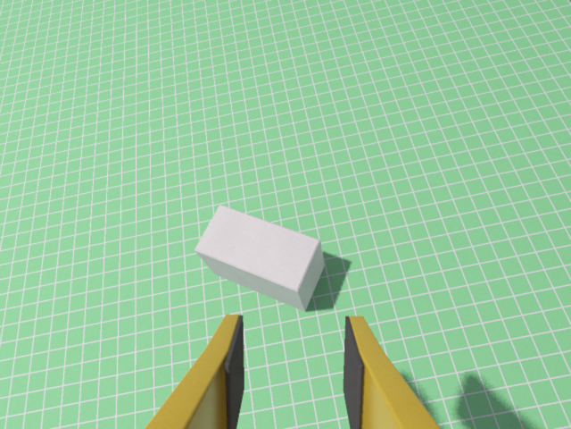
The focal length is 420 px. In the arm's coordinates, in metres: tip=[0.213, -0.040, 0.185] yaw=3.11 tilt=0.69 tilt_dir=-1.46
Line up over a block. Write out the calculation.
Block: at (262, 256)
Spot straight below the gripper: (320, 390)
Gap right in the image ≈ -0.027 m
Gap up in the image ≈ 0.064 m
Image right, in the arm's axes = (cos(yaw), sin(yaw)) = (cos(3.11), sin(3.11)) = (-1.000, 0.032)
Image up, in the arm's axes = (-sin(yaw), cos(yaw)) = (-0.032, -1.000)
Move = gap right · image right + gap up · image up = -0.027 · (-1.000, 0.032) + 0.064 · (-0.032, -1.000) = (0.025, -0.065) m
New position = tip + move = (0.213, -0.040) + (0.025, -0.065) = (0.238, -0.105) m
Distance to move = √(0.025² + (-0.065)²) = 0.070 m
Lined up to begin with (within 0.02 m)? 0.070 ≥ 0.02, so no
